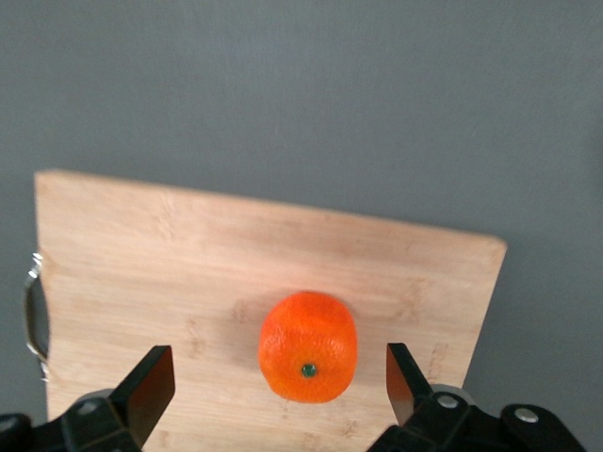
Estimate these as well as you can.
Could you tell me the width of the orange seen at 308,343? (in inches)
2.5 inches
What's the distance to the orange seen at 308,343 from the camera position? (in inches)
8.8 inches
